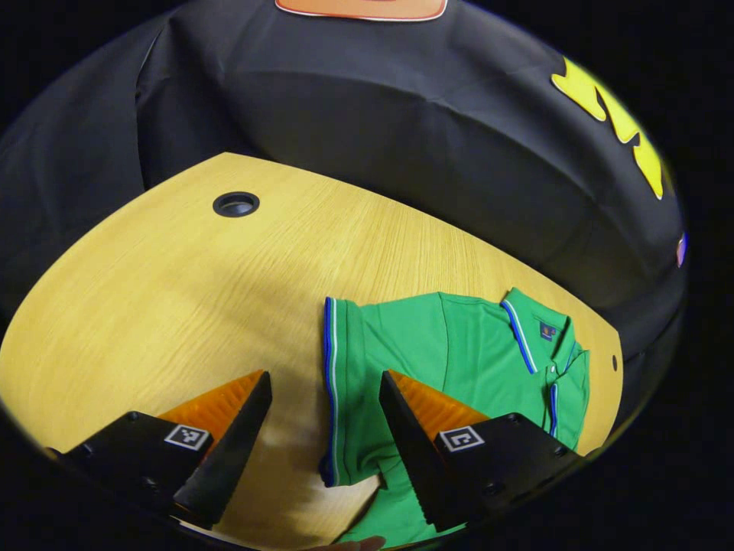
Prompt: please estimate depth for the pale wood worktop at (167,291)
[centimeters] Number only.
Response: 14.7

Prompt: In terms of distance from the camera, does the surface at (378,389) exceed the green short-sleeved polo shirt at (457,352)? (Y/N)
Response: N

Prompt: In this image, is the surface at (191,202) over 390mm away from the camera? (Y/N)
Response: N

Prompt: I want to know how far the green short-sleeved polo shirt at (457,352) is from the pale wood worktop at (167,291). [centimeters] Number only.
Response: 25.2

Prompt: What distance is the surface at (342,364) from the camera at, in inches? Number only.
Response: 5.9

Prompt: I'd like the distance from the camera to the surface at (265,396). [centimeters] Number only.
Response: 11.7

